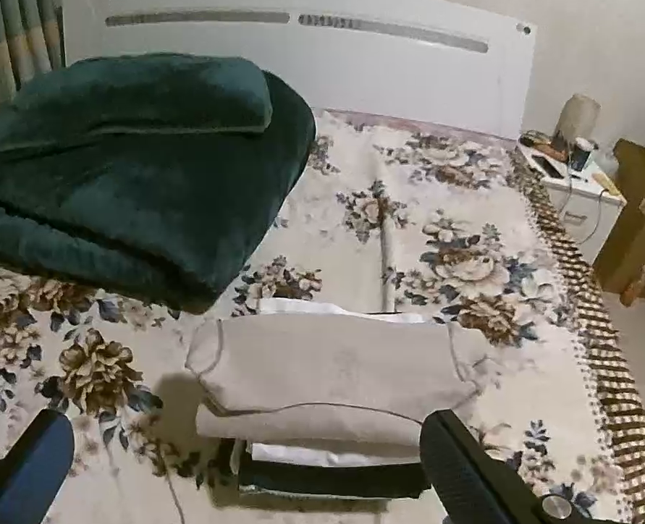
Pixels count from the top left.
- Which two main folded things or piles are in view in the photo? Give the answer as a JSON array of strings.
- ["dark green blanket", "stack of folded clothes"]
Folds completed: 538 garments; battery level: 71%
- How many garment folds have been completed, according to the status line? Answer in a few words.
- 538 garments
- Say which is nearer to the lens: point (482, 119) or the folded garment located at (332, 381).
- The folded garment located at (332, 381)
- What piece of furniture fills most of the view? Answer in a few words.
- A bed
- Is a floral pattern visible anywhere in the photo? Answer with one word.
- Yes
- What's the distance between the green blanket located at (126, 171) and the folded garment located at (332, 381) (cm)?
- 60.0 centimetres
